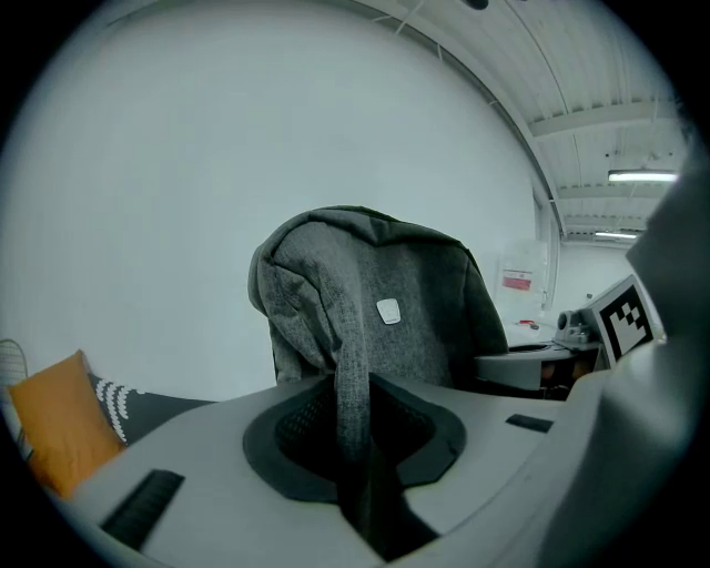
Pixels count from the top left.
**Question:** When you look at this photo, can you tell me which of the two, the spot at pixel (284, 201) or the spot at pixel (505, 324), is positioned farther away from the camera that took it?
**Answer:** The spot at pixel (505, 324)

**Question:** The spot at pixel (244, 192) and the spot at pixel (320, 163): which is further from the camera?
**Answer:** The spot at pixel (320, 163)

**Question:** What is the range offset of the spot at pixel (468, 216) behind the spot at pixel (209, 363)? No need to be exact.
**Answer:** 340 millimetres

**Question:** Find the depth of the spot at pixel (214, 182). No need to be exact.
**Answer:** 318 millimetres

